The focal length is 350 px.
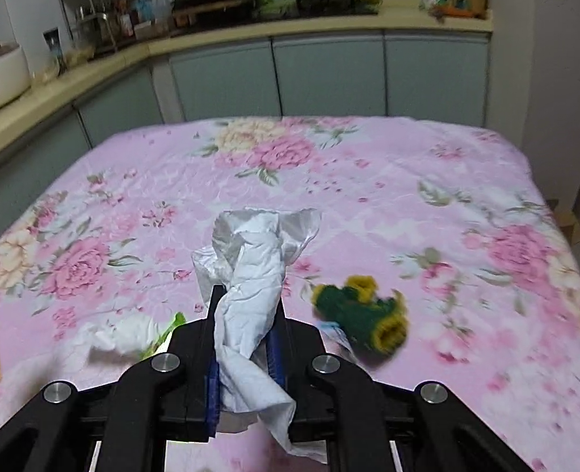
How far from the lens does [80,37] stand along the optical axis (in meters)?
1.070

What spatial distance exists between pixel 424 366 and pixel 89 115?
0.920 m

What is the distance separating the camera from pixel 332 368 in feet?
0.261

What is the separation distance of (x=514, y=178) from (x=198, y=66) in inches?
41.07

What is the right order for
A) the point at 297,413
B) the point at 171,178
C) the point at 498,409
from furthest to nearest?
the point at 171,178, the point at 498,409, the point at 297,413

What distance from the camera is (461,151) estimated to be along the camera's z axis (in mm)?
395

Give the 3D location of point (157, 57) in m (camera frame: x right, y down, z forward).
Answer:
(-0.449, -0.619, 1.038)

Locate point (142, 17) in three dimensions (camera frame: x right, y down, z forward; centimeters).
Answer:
(-63.8, -98.1, 124.2)

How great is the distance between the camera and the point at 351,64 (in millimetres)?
1013

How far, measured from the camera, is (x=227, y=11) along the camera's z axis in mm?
1112

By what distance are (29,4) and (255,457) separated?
145.7 cm

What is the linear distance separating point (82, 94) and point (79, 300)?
712 millimetres

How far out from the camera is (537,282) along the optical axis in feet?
0.745

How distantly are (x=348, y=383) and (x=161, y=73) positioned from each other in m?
1.256

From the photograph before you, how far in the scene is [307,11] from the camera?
1.109 m

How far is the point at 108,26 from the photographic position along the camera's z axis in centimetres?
103.0

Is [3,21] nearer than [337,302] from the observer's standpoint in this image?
No

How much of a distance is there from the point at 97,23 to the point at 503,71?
59.10 inches

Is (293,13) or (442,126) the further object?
(293,13)

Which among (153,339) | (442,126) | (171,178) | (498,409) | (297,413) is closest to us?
(297,413)

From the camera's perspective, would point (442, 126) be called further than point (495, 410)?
Yes

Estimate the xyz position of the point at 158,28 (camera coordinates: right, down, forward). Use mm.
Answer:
(-531, -871, 1202)

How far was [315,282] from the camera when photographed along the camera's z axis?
0.267m
